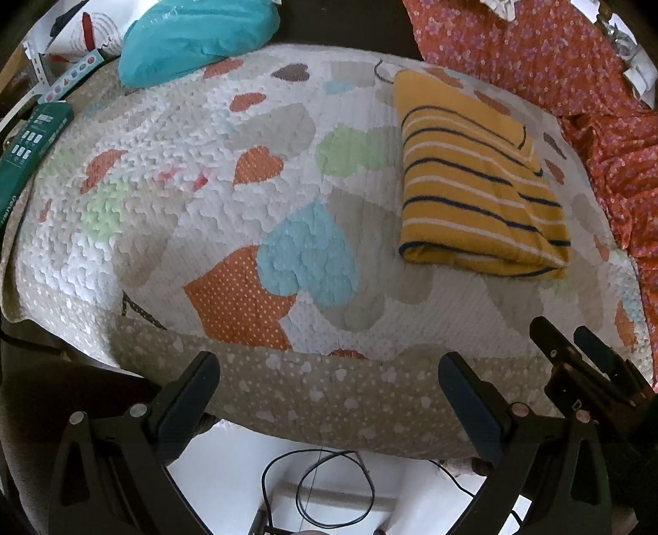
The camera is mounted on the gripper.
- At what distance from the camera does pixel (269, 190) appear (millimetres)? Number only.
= 248
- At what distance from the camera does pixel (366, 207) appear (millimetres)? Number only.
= 241
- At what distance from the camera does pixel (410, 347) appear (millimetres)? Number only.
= 193
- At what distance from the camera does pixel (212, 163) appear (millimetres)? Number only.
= 265
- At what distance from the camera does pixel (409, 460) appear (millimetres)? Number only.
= 429
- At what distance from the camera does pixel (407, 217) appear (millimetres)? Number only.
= 204
